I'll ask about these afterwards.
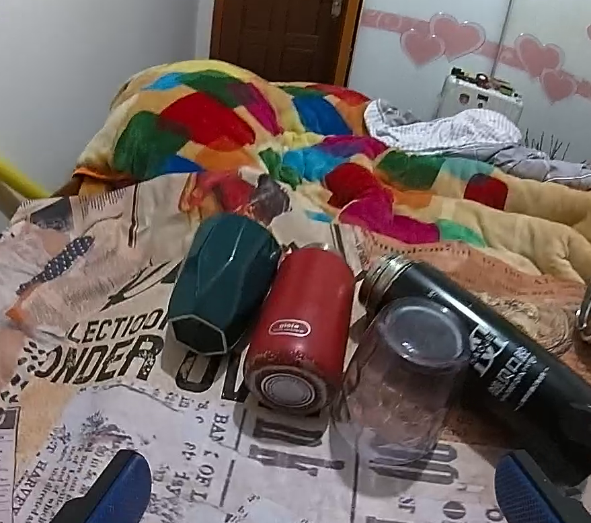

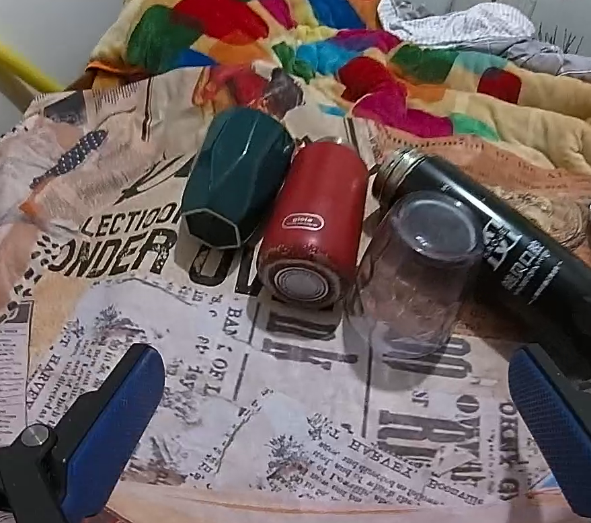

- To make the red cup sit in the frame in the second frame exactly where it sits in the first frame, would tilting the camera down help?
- no
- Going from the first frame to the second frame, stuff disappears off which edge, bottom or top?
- top
